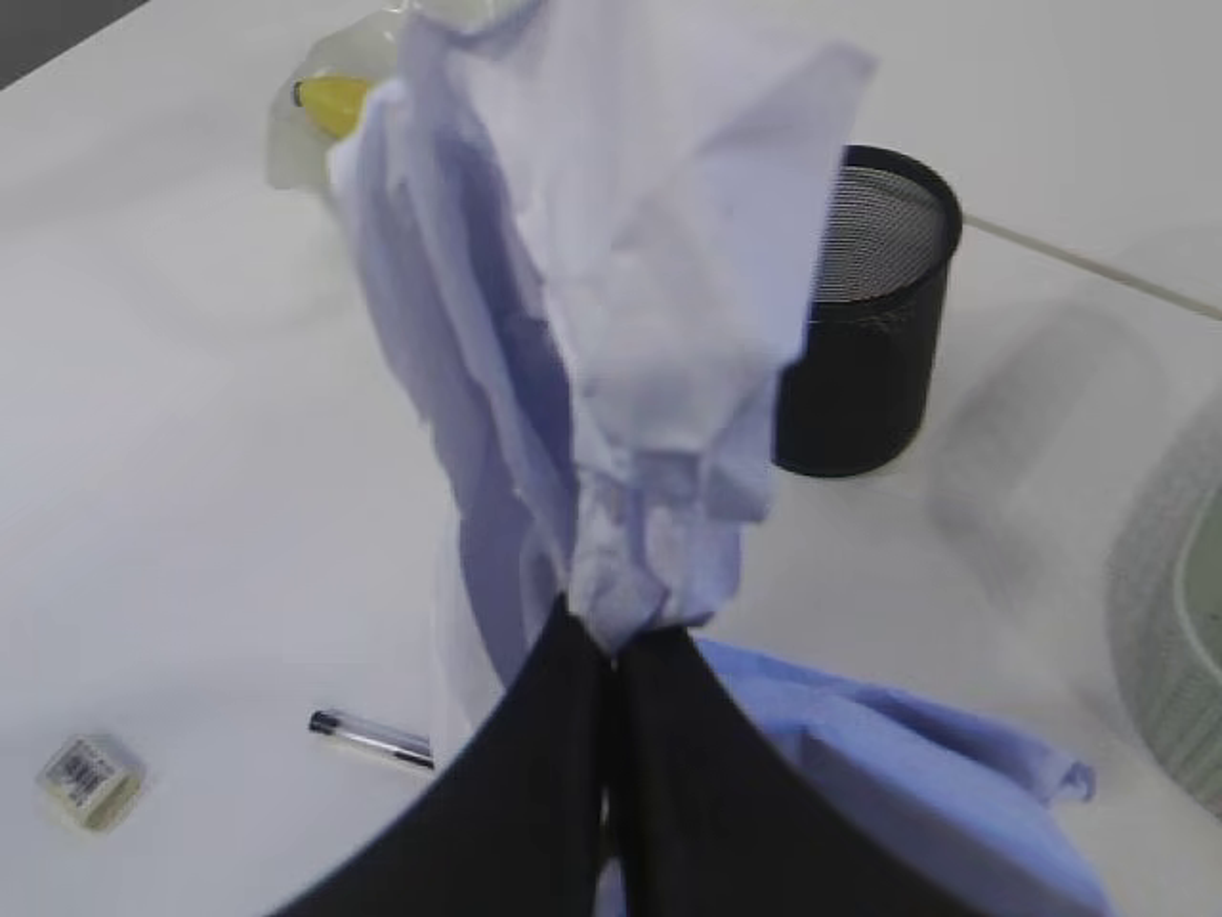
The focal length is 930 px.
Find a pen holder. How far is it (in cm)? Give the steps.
Pixel: (850, 409)
Edges: (835, 477), (902, 157)
Size in pixels = √((902 - 835)² + (477 - 157)²) = 327 px
Real size ≈ 12.4 cm
Distance = focal length × real size / size in pixels = 930 × 12.4 / 327 = 35.3 cm
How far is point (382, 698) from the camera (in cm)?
35.9
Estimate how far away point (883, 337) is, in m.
0.318
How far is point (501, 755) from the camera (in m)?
0.080
